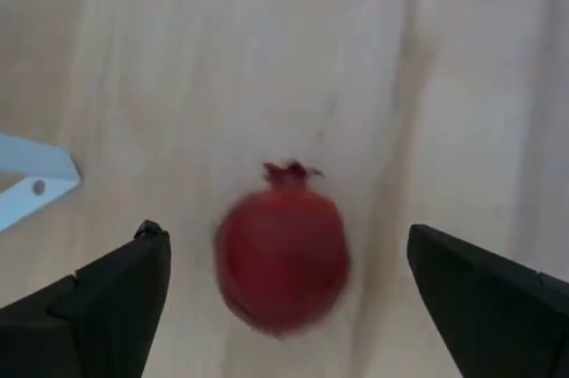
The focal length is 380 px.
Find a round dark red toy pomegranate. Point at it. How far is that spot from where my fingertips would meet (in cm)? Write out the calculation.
Where the fingertips would meet: pixel (288, 238), depth ≈ 11.0 cm
Round dark red toy pomegranate: pixel (283, 259), depth ≈ 10.6 cm
Ahead = object depth − fingertip depth = 10.6 − 11.0 = -0.4 cm
Right of the fingertips ≈ -0.2 cm
Down from the fingertips ≈ 0.5 cm
Straight-line distance = √(ahead² + right² + down²) = √((-0.4)² + (-0.2)² + 0.5²) = 0.7 cm
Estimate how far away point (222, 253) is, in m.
0.114
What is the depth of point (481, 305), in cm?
7.7
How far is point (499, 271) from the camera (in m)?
0.074
